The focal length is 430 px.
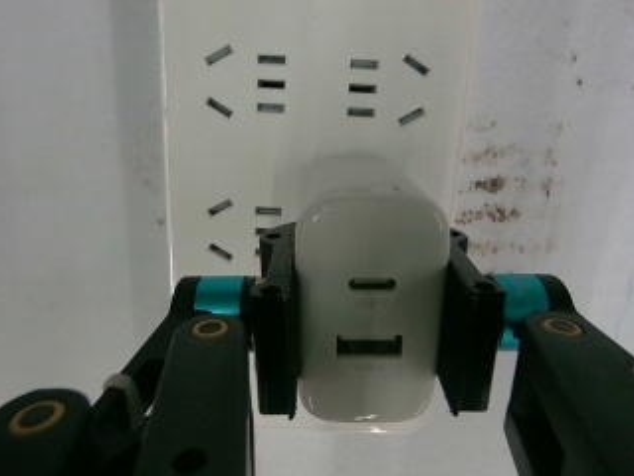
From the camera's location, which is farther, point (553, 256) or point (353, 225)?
point (553, 256)

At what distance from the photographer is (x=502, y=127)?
0.493 feet

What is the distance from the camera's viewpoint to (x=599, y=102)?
149 mm

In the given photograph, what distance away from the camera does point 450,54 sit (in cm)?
11.7

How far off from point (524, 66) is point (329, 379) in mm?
123

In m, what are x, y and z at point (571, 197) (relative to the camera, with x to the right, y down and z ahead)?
(0.093, -0.015, 0.158)

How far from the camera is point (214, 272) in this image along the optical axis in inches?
5.24

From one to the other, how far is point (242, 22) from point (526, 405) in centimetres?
10.9

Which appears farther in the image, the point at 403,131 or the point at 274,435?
the point at 274,435

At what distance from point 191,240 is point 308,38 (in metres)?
0.067

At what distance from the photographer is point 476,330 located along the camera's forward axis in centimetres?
7.8

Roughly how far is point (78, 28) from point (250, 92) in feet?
0.224

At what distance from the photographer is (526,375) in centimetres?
7.0

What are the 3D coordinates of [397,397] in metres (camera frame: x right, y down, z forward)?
(0.017, 0.035, 0.094)

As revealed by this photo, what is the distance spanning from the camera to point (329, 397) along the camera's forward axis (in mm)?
94

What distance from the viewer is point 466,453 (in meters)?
0.186

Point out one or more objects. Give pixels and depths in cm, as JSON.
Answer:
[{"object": "white charger", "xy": [373, 318], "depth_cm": 8.9}, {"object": "power strip", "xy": [312, 119], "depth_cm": 12.1}]
